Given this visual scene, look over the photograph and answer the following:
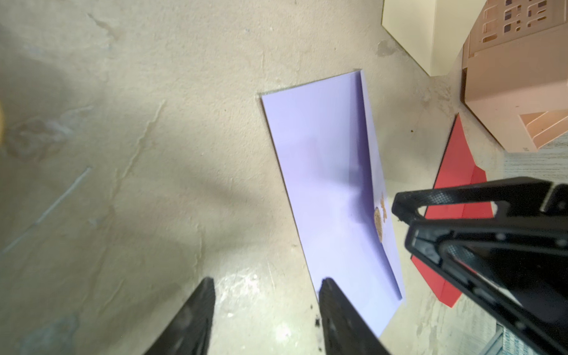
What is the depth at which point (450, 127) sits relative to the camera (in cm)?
30.9

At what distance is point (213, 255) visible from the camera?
107mm

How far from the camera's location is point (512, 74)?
0.940ft

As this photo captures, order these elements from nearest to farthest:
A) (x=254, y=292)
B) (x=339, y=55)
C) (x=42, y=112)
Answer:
(x=42, y=112)
(x=254, y=292)
(x=339, y=55)

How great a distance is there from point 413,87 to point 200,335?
11.05 inches

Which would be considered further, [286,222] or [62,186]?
[286,222]

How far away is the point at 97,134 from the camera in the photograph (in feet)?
0.253

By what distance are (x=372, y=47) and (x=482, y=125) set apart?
355mm

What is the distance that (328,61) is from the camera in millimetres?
155

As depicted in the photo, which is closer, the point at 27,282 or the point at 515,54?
the point at 27,282

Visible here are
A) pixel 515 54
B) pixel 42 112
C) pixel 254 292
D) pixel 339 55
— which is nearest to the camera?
pixel 42 112

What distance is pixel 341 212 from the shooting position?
0.168 meters

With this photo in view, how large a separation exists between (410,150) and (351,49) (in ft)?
0.419

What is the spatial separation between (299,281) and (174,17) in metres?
0.157

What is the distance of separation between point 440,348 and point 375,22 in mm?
380

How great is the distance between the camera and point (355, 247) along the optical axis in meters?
0.181

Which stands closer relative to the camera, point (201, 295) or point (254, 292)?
point (201, 295)

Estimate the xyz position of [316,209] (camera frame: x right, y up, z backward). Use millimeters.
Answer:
(22, -21, -151)

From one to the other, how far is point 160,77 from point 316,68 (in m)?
0.102

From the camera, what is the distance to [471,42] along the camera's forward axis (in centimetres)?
32.2

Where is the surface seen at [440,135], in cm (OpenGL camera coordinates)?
(20.5, 5.2, -28.9)

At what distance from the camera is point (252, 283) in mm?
122

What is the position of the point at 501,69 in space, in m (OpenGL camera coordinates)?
(0.288, 0.135, -0.294)
